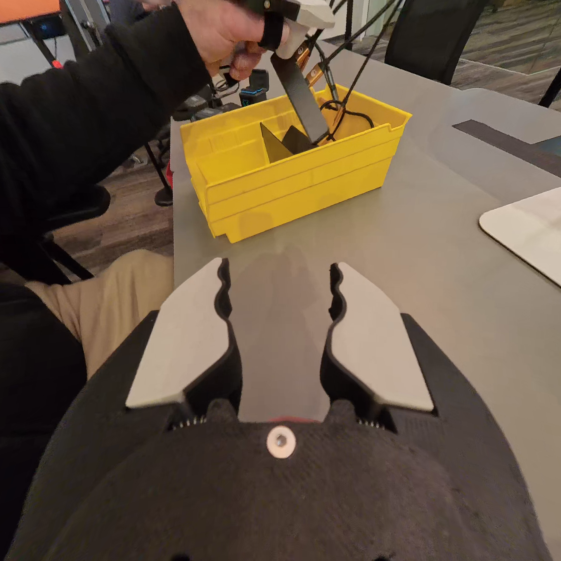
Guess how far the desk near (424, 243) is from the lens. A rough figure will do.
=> 31 centimeters, roughly.
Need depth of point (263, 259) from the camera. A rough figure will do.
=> 33 centimeters.
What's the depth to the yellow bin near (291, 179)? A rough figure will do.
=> Roughly 30 centimeters.
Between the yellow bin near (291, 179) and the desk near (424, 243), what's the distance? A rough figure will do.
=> I'd say 19 centimeters.
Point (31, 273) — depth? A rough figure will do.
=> That's 39 centimeters.
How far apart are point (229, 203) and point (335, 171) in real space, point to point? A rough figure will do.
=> Around 15 centimeters, point to point.
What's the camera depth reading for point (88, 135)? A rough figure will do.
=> Close to 29 centimeters.
